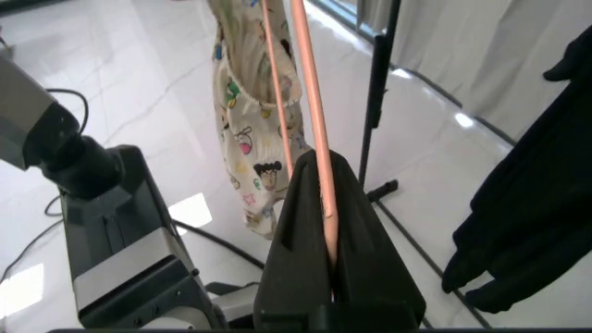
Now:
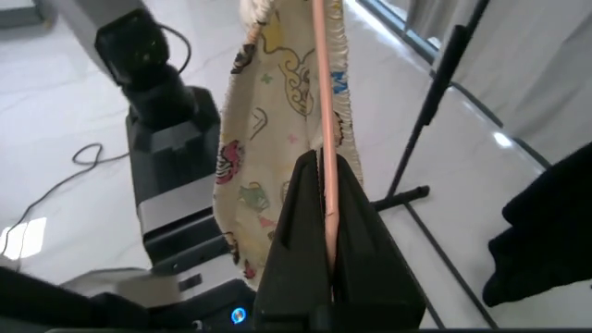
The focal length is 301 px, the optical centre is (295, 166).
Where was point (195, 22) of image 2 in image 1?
[151, 49]
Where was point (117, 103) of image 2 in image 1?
hidden
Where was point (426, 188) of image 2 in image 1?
[395, 182]
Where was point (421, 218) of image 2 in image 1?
[393, 214]
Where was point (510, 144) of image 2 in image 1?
[471, 124]
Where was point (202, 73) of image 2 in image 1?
[165, 100]
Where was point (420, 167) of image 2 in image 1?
[385, 161]
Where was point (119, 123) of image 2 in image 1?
hidden
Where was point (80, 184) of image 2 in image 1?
[56, 236]
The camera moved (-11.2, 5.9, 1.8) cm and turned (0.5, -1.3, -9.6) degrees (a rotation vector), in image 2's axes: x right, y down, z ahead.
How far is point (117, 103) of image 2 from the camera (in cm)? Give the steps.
In image 1: hidden, so can't triangulate
Estimated depth ≈ 156.1 cm
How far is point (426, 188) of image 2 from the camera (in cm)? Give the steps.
In image 1: (395, 182)
Lens distortion: small
With the camera's turn undone = (395, 182) rotated by (-0.5, 1.3, 9.6) degrees = (398, 202)
Parallax in x = 398 − 426 = -28 px
Pixels from centre = 398 − 295 = 103 px
Depth = (focal length × move right − pixels from centre × move ahead) / parallax = (301 × (-11.2) − 103 × 1.8) / (-28) = (-3371.2 − 185.4) / (-28) = -3556.6 / (-28) = 127.0 cm
